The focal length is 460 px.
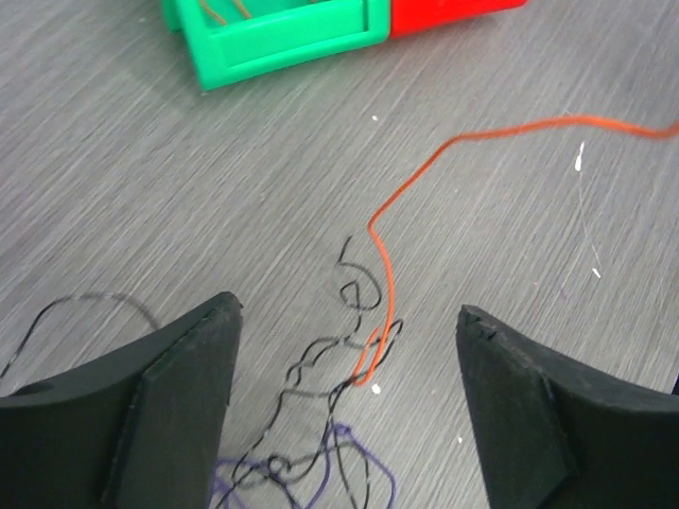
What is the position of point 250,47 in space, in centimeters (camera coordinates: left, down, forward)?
(4.8, -11.2, 24.9)

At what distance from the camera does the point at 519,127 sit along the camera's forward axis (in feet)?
1.090

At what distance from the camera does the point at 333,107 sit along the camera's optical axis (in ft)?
0.978

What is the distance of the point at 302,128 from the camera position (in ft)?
0.951

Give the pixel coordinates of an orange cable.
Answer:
(503, 133)

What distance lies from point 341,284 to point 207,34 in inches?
6.00

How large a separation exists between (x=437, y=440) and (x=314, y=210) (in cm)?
15.7

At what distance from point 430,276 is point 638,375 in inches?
6.80

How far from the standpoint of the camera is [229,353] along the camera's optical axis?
0.452 feet

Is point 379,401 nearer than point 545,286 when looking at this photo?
Yes

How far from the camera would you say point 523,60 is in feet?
1.132

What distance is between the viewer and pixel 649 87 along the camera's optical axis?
375mm

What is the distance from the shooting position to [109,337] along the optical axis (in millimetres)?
241

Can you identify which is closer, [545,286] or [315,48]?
[315,48]

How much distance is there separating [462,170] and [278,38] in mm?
145

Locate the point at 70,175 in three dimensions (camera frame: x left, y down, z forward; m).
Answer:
(0.145, -0.043, 0.251)

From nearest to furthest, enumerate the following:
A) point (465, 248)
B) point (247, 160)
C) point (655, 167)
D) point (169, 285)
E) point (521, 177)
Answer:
1. point (169, 285)
2. point (247, 160)
3. point (465, 248)
4. point (521, 177)
5. point (655, 167)

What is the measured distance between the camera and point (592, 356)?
0.309 metres
